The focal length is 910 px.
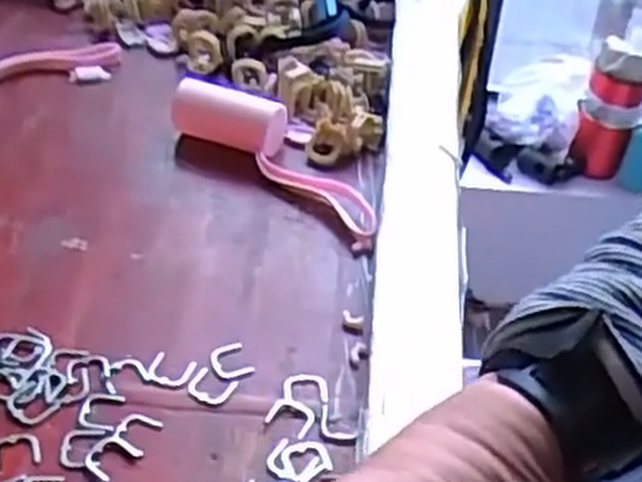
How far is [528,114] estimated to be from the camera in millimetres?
1340

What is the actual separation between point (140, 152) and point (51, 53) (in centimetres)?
12.2

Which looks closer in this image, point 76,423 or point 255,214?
point 76,423

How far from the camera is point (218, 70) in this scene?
608mm

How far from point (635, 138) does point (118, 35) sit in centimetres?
84.7

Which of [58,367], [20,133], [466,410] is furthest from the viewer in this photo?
[20,133]

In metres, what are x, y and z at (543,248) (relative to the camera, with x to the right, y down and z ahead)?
(0.325, 0.011, 1.322)

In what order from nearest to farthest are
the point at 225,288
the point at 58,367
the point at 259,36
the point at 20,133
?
the point at 58,367, the point at 225,288, the point at 20,133, the point at 259,36

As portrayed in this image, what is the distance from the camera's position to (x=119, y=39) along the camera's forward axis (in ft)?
2.069

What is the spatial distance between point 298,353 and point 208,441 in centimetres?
6.1

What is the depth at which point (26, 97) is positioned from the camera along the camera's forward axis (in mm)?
579

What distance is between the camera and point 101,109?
0.574m

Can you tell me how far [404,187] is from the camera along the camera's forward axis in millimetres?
863

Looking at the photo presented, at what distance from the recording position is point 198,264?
1.554 ft

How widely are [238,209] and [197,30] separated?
172mm

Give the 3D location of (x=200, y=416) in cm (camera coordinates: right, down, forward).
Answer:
(-5.3, 7.7, 40.0)

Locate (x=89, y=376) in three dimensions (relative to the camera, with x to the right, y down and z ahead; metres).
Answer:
(-0.103, 0.060, 0.411)

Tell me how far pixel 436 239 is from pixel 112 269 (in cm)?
51.0

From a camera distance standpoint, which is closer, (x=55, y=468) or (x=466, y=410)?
(x=466, y=410)

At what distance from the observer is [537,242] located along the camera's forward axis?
4.311 feet

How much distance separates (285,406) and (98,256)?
0.139 metres

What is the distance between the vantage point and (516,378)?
0.973 ft

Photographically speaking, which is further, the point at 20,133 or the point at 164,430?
the point at 20,133
